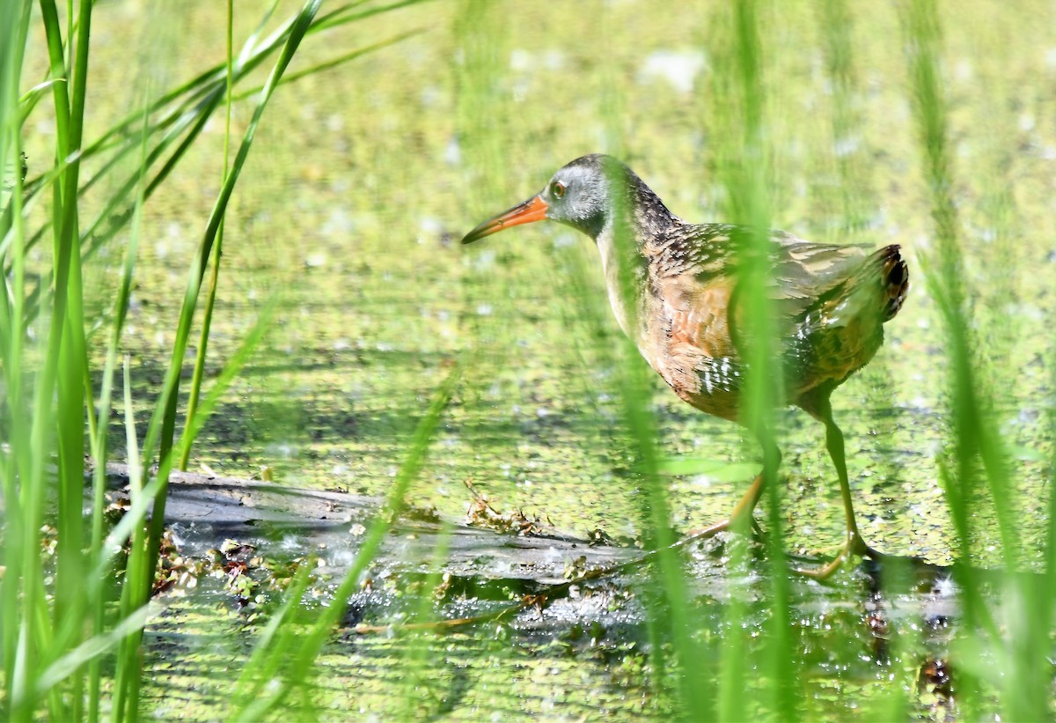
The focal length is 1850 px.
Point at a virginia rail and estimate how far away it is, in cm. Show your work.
Location: (707, 310)
Edge pixels: (548, 183), (877, 554)
Apparent span = sqrt((877 - 548)^2 + (554 - 183)^2) = 496 px
Real span: about 21.5 cm
Distance = focal length * real span / apparent span = 1850 * 21.5 / 496 = 80.2 cm
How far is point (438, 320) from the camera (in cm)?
110.0
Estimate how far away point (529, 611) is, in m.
0.790
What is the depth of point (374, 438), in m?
0.944
